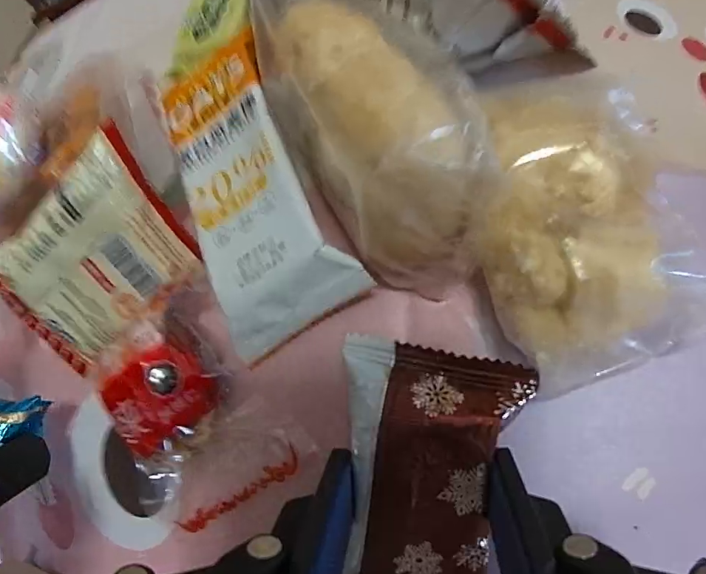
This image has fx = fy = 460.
The photo places the brown packet at (x=440, y=478) at a depth of 0.101 metres.
Looking through the camera, the spot at (x=571, y=470) is about 0.112 metres away.
The spot at (x=72, y=428) is at a depth of 0.168 metres.
The distance between the camera and the spot at (x=397, y=234) comes out to 0.124 metres.
Relative to the camera, the spot at (x=259, y=436) sits at a depth of 0.141 metres.
The distance between the camera and the spot at (x=659, y=345) comes out to 0.113 metres.
